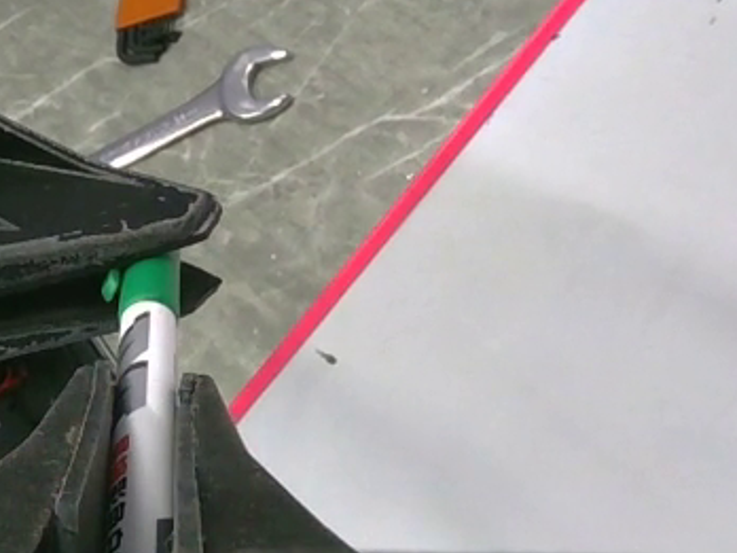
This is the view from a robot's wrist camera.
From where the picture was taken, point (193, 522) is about 3.3 inches away.
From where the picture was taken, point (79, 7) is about 24.7 inches away.
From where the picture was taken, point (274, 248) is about 21.2 inches away.
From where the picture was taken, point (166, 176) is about 22.6 inches away.
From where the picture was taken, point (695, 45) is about 12.7 inches away.
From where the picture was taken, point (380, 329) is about 12.8 inches away.
